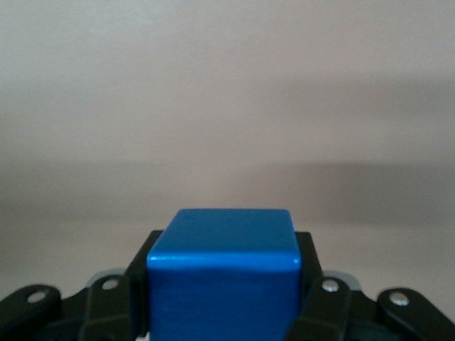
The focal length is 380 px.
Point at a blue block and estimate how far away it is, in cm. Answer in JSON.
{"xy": [224, 267], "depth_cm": 12.5}
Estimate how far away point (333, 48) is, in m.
0.293
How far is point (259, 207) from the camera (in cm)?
32.2
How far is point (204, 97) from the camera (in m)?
0.308
